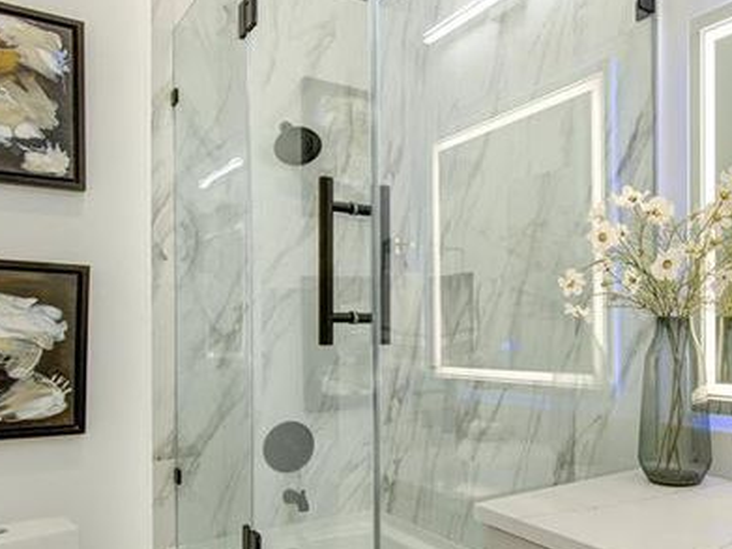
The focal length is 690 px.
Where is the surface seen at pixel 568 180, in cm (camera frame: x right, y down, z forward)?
(53, -24, 172)

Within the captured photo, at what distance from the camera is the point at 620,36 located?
1768 mm

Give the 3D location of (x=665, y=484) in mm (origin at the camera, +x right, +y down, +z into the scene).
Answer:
(684, 478, 1417)

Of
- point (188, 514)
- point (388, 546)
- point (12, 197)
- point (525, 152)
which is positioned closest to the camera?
point (388, 546)

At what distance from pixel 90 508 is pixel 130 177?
93 centimetres

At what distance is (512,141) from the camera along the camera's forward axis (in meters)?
1.71

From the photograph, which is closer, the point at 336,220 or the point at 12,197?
the point at 336,220

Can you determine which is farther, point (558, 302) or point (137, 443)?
point (137, 443)

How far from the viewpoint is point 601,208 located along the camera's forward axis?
156 cm

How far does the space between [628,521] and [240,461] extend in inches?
51.1

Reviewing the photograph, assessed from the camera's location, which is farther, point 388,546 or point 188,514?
point 188,514

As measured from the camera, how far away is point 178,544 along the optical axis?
2513 millimetres

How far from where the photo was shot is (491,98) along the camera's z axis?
1712 mm

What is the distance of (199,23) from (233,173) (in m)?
0.61

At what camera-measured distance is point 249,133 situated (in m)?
2.18

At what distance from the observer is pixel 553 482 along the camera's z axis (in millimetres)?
1538

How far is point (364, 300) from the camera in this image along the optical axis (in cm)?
154

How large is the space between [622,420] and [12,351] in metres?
1.57

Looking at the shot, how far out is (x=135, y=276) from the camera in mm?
2155

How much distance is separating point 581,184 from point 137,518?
1553mm

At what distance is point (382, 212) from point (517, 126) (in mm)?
475

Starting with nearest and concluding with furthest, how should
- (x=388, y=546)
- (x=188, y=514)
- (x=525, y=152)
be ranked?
1. (x=388, y=546)
2. (x=525, y=152)
3. (x=188, y=514)

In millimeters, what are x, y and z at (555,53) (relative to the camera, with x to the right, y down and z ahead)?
(495, -558, 1740)
